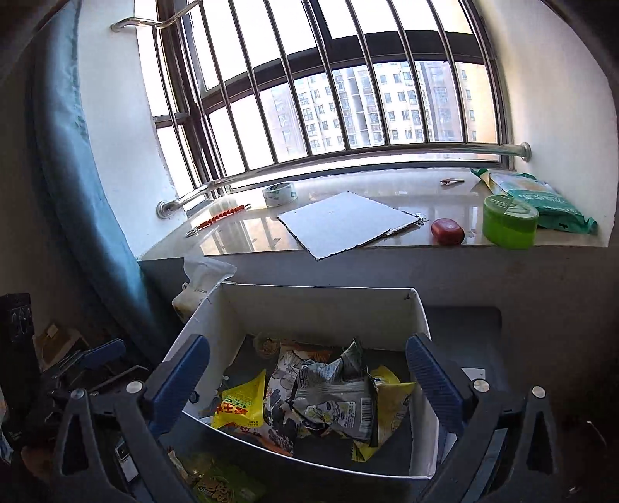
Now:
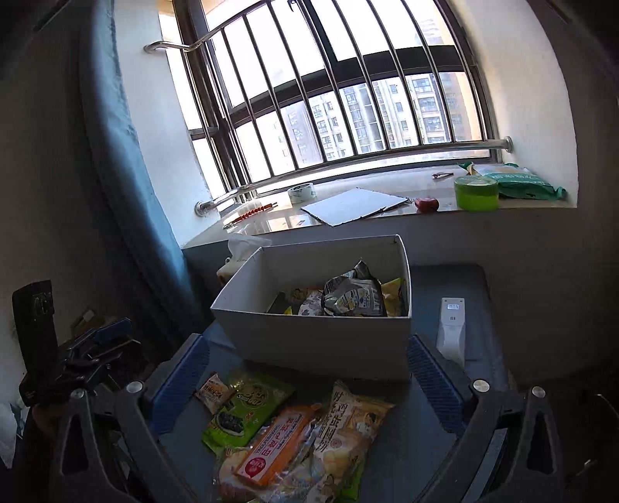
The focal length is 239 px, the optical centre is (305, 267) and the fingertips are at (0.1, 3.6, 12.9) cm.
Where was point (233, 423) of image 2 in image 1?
out of view
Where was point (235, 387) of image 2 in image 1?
[197, 473]
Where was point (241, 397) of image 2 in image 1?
[203, 491]
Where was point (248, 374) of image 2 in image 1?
[210, 461]
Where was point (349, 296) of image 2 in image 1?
[325, 408]
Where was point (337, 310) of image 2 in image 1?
[309, 420]
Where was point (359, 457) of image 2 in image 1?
out of view
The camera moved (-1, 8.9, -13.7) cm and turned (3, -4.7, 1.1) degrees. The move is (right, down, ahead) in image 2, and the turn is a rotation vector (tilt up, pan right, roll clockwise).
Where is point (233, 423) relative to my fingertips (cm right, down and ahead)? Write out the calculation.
Same point in image 1: out of view, so can't triangulate
Depth by eye ≈ 26.6 cm
Right of the camera ≈ -9.9 cm
Down from the camera ≈ 21.4 cm
From the fingertips = (right, down, depth) - fingertips = (-9.9, 21.4, 26.6) - (0.1, 3.6, 12.9) = (-10.0, 17.8, 13.7) cm
Would the fingertips close on that exact spot? no
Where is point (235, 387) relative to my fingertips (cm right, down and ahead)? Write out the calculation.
Same point in image 1: (197, 473)
Lens distortion: too large to triangulate
Depth by eye ≈ 32.1 cm
Right of the camera ≈ -10.6 cm
Down from the camera ≈ 18.2 cm
From the fingertips = (right, down, depth) - fingertips = (-10.6, 18.2, 32.1) - (0.1, 3.6, 12.9) = (-10.7, 14.6, 19.2) cm
Would the fingertips close on that exact spot? no
